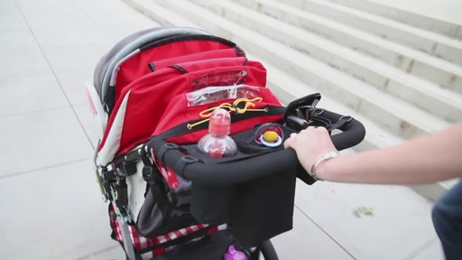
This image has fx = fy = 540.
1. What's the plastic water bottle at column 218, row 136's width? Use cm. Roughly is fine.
7 centimeters
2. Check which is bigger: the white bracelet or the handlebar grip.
The handlebar grip
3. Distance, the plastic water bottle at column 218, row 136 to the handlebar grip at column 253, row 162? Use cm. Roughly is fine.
13 centimeters
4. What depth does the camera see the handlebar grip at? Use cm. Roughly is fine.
113 centimeters
